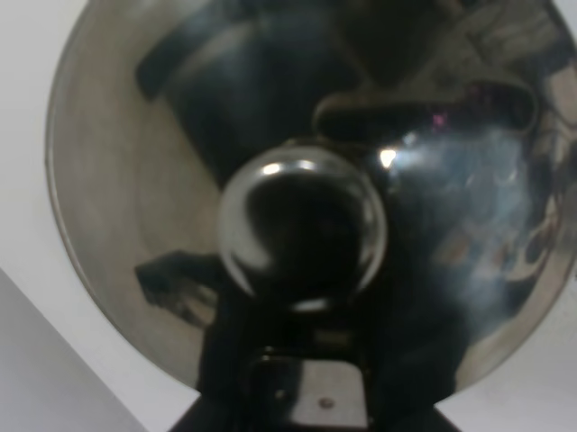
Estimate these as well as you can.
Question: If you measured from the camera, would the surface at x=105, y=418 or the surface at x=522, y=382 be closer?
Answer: The surface at x=522, y=382

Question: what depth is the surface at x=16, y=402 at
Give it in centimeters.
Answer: 37.7 cm

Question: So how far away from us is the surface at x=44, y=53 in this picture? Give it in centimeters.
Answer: 24.9 cm

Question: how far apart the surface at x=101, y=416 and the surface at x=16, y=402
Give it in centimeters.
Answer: 6.1 cm

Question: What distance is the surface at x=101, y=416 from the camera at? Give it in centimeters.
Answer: 37.0 cm

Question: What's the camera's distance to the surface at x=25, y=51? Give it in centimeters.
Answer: 25.3 cm

